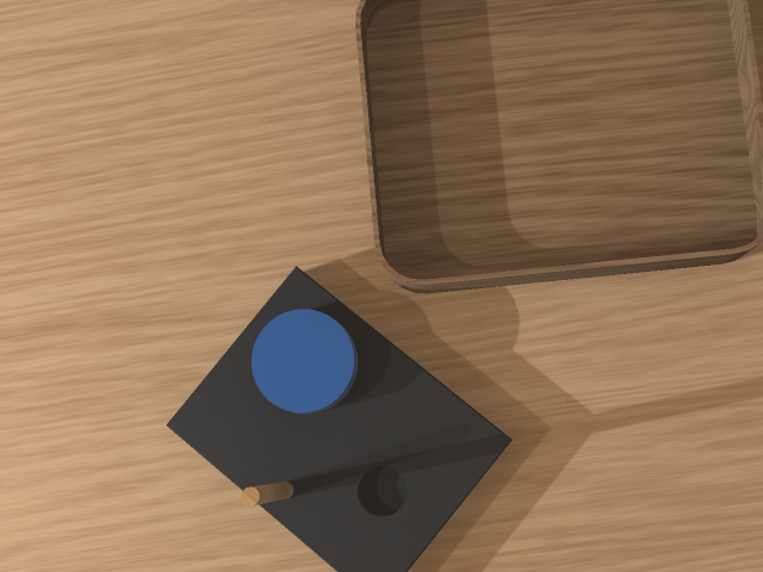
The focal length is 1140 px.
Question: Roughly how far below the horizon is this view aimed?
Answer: 80°.

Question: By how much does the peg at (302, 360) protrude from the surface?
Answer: 1.0 cm.

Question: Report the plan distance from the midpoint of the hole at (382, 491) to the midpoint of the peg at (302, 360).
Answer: 4.4 cm.

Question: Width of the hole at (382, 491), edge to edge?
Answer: 1.5 cm.

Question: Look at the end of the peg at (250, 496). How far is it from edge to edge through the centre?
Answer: 0.5 cm.

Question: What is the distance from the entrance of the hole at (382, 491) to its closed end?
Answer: 0.5 cm.

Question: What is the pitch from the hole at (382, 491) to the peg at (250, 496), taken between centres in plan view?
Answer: 2.8 cm.

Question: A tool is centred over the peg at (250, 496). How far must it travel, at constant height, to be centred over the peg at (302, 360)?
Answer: 3.8 cm.

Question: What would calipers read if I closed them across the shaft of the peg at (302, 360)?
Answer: 3.0 cm.

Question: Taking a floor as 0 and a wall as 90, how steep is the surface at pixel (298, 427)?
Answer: 0°.

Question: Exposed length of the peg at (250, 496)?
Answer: 5.0 cm.

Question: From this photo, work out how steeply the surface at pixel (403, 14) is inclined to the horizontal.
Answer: 0°.

